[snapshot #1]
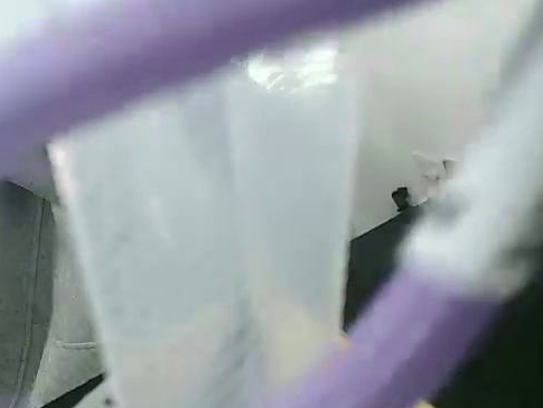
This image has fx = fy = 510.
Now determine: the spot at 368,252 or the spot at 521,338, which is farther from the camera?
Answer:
The spot at 368,252.
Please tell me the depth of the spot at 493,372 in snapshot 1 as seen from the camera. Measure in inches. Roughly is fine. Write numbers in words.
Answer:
Eleven inches.
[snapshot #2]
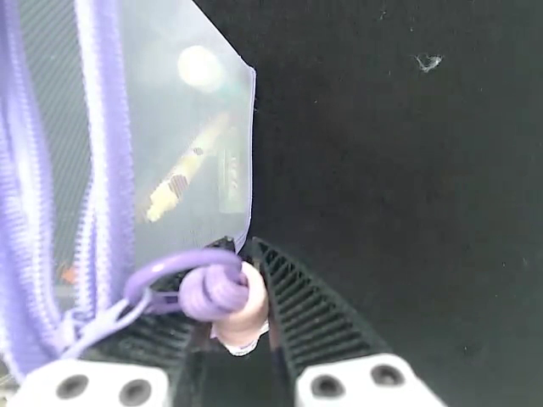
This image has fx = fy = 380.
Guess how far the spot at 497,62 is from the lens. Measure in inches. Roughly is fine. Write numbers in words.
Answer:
Thirteen inches.
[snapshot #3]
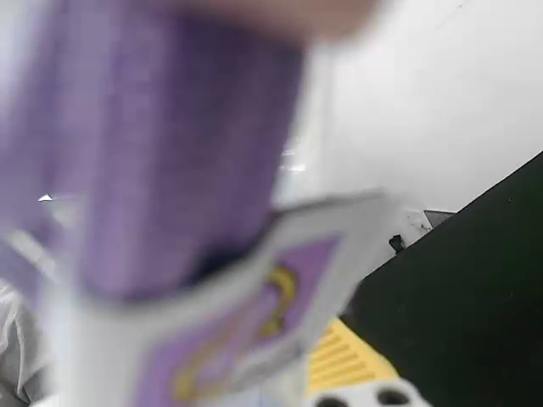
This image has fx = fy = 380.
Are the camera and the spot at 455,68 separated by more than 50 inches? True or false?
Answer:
False.
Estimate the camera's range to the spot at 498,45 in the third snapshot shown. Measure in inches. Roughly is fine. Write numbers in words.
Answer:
Thirty inches.
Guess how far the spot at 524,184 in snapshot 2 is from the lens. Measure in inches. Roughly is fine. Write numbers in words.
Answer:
Fourteen inches.
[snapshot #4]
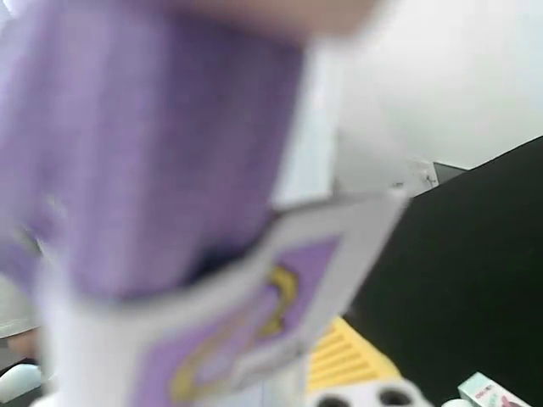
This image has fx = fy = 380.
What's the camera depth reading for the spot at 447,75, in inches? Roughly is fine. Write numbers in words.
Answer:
Forty inches.
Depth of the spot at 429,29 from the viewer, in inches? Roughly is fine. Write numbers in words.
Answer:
Thirty-nine inches.
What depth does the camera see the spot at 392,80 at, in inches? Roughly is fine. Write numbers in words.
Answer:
Forty-nine inches.
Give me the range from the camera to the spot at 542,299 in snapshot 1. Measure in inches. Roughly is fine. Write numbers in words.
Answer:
Twelve inches.
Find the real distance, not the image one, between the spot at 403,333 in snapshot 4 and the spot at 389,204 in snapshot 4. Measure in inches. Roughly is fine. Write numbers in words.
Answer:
Ten inches.
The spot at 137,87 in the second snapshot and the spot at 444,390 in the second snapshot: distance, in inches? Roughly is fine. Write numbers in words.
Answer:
Fourteen inches.
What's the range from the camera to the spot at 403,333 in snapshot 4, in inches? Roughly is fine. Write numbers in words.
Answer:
Twelve inches.
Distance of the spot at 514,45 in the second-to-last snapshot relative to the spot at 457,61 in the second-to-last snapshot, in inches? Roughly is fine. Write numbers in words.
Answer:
Five inches.
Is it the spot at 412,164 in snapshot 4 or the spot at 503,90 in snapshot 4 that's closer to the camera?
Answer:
The spot at 503,90 in snapshot 4.
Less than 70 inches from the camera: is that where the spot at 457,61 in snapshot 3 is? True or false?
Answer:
True.
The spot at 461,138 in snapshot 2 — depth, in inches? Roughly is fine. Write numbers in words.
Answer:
Thirteen inches.
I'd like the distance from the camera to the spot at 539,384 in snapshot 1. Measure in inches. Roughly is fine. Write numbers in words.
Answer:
Ten inches.
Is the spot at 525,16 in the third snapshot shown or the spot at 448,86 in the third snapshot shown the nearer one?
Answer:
The spot at 525,16 in the third snapshot shown.
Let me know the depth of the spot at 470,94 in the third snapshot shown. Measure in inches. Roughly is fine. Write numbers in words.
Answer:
Thirty-five inches.
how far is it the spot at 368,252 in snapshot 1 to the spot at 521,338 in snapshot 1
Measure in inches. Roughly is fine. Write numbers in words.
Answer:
Seven inches.
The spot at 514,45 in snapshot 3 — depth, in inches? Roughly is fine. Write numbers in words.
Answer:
Twenty-nine inches.
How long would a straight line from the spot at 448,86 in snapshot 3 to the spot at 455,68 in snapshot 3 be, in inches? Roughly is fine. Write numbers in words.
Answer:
Two inches.
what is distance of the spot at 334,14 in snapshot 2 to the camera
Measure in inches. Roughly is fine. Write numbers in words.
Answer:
Twelve inches.
